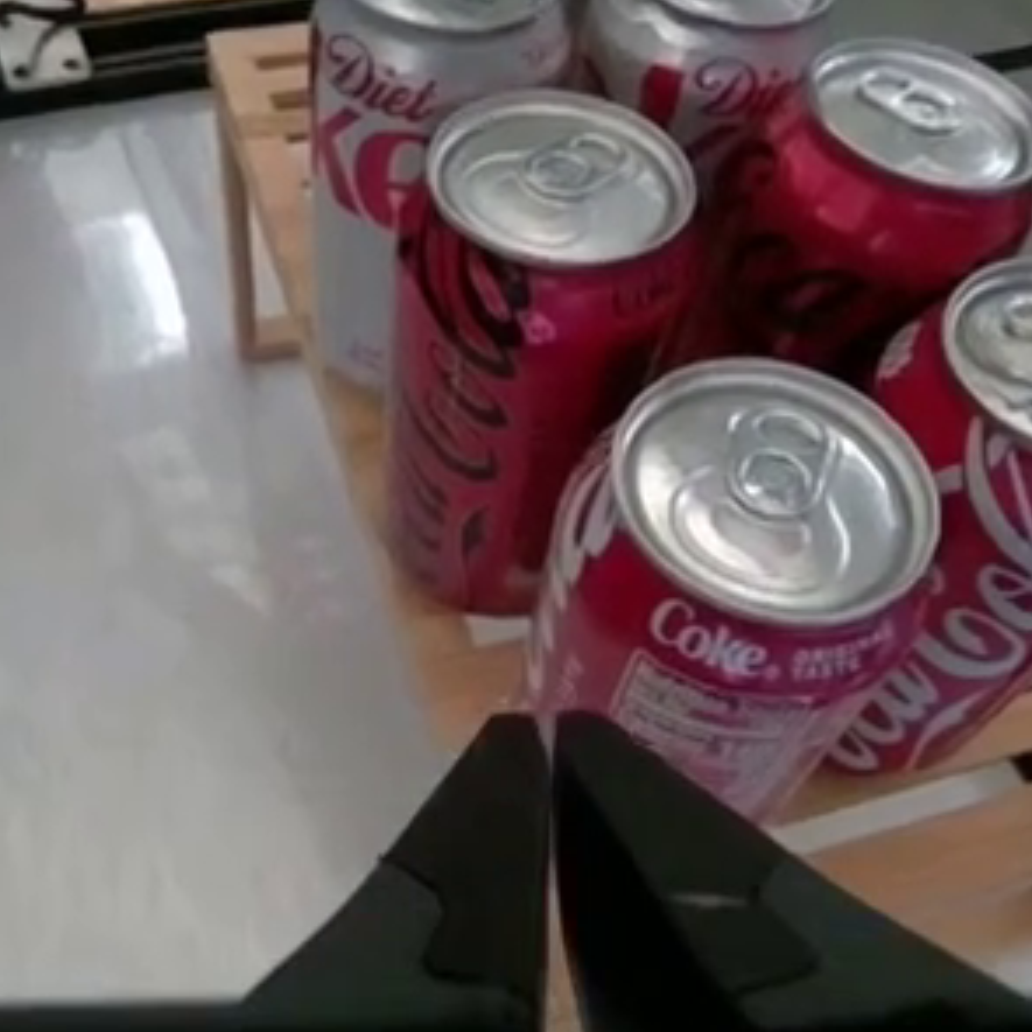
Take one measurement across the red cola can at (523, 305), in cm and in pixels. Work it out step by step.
True size ≈ 12.2 cm
Edge pixels: (412, 575), (607, 102)
Apparent size = √((607 − 412)² + (575 − 102)²) = 512 px
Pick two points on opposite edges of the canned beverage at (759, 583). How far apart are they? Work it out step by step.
True size ≈ 6.1 cm
Edge pixels: (565, 494), (905, 650)
Apparent size = √((905 − 565)² + (650 − 494)²) = 374 px
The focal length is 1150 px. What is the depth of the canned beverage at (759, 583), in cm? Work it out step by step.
Distance from the camera = focal length × true size / apparent size = 1150 × 6.1 / 374 = 18.8 cm
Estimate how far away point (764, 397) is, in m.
0.20
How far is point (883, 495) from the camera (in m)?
0.19
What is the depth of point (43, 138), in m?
0.69
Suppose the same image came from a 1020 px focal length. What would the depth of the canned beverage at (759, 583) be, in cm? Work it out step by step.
Distance from the camera = focal length × true size / apparent size = 1020 × 6.1 / 374 = 16.6 cm
